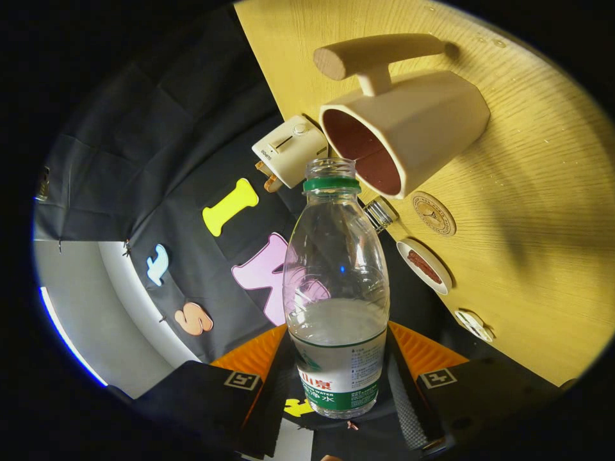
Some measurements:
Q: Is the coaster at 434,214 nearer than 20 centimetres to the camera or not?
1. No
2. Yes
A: 1
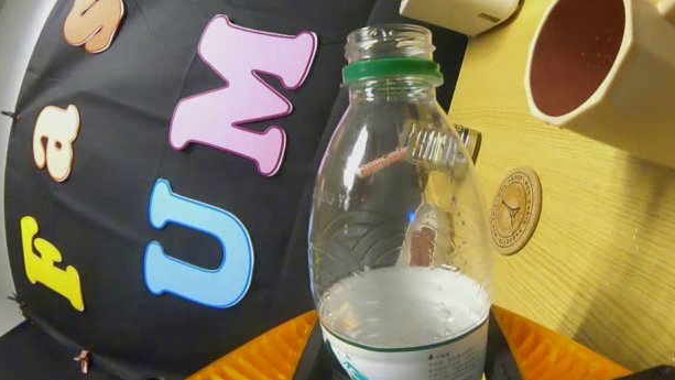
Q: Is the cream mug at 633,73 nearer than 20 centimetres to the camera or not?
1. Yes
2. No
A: 1
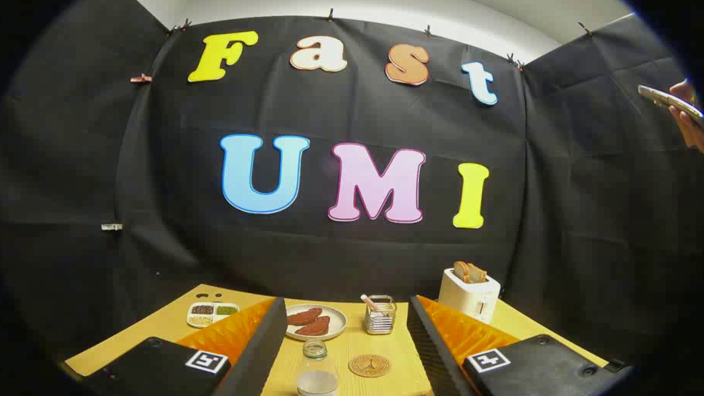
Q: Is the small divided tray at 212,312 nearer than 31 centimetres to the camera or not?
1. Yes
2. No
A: 2
